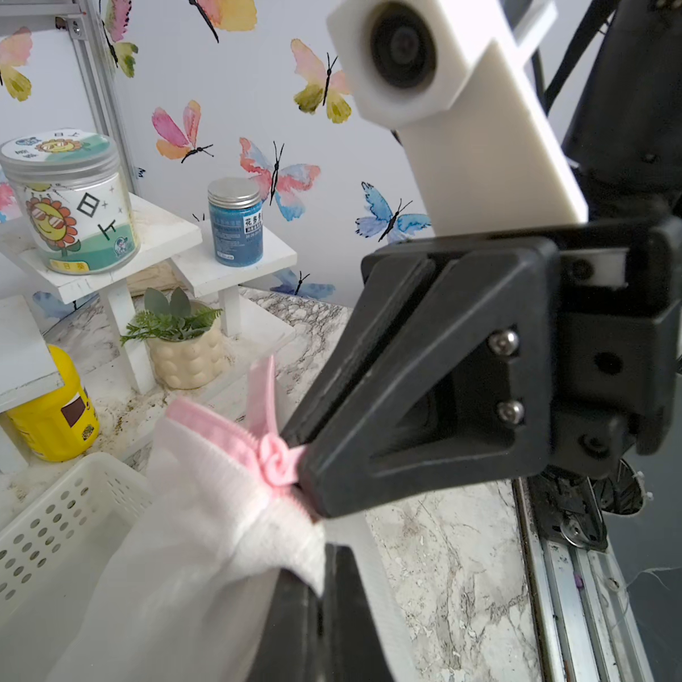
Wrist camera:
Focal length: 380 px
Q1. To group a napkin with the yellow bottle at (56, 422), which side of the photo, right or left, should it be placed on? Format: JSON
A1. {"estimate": "left"}

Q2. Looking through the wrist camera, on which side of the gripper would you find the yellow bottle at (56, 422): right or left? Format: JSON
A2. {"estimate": "left"}

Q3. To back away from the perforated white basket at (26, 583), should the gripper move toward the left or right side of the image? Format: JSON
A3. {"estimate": "right"}

